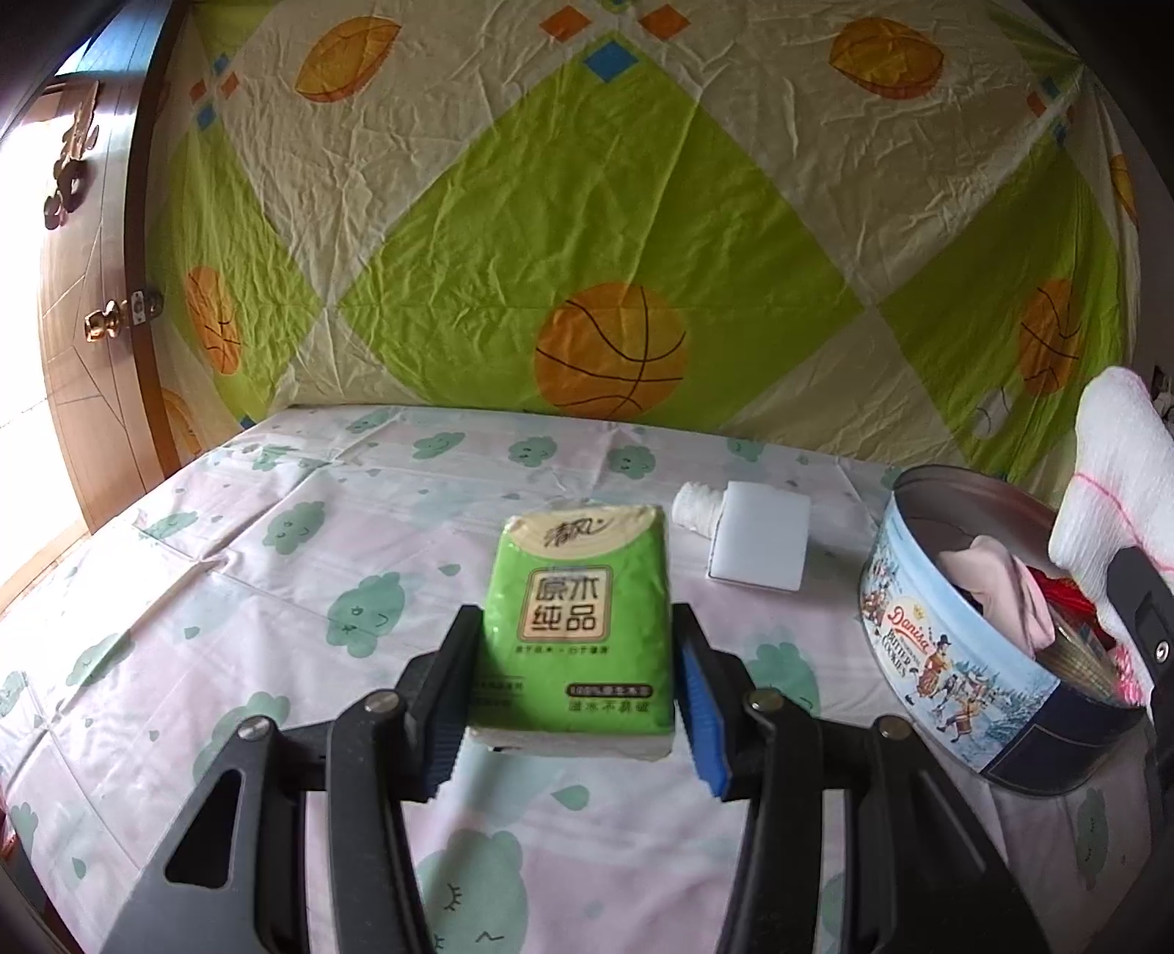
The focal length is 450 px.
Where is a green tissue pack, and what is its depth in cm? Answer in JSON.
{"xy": [580, 624], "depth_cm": 10.4}
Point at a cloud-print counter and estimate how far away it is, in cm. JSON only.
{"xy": [309, 529], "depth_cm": 28.9}
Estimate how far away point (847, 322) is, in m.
0.350
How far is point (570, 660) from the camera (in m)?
0.098
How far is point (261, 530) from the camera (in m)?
0.284
